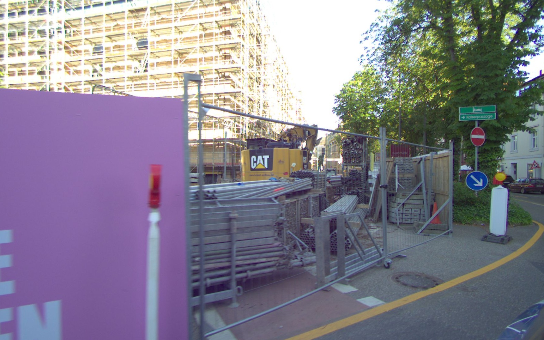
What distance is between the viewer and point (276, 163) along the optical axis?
1299cm

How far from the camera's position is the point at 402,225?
8.64m

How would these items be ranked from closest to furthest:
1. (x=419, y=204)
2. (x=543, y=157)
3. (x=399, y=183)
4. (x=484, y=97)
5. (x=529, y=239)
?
(x=529, y=239)
(x=419, y=204)
(x=399, y=183)
(x=484, y=97)
(x=543, y=157)

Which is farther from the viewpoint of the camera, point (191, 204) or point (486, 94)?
point (486, 94)

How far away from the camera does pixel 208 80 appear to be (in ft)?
8.28

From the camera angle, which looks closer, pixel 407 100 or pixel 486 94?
pixel 486 94

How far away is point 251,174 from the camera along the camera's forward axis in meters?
13.4

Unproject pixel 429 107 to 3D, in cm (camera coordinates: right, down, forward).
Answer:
(1163, -447, 2350)

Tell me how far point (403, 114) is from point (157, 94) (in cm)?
2817

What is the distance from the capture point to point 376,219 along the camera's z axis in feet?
31.6

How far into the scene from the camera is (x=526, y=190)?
29091 millimetres

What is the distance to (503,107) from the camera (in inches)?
460

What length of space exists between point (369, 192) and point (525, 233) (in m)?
6.29

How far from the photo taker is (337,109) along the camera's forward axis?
32.0 meters

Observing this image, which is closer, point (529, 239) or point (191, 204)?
point (191, 204)

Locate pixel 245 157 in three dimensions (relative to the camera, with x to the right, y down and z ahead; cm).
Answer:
(-115, -51, 1373)

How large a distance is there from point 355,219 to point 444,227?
7.47ft

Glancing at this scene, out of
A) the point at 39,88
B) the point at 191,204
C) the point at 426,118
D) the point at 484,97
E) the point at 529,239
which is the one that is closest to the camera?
the point at 39,88

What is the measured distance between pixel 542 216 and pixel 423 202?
5491 mm

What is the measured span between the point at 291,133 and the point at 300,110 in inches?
2501

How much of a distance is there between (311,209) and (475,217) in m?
5.79

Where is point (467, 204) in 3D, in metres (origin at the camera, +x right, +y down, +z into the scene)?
(6.23, 1.07, 10.17)

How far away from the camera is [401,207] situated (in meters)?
9.10
